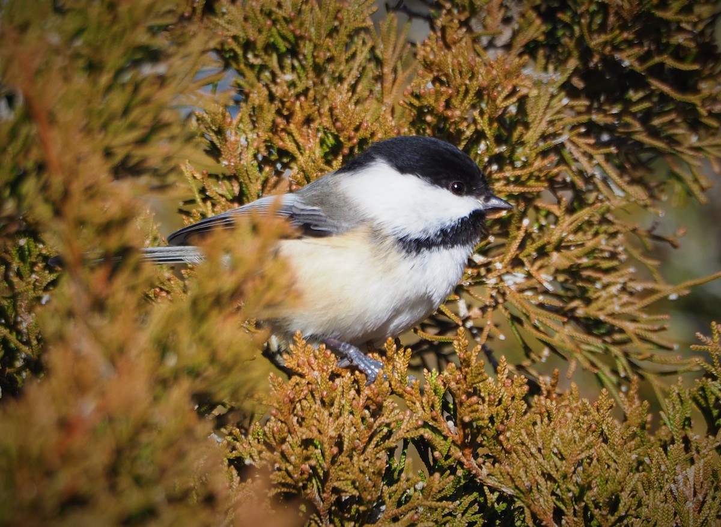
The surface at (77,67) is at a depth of 12 cm.
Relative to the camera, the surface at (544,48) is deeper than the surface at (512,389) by 6 cm.
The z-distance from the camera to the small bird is 18 cm.
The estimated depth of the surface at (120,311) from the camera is 11 cm.
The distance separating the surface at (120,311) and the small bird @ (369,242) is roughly 8 cm.
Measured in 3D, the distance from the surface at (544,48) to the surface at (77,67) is 14 cm.
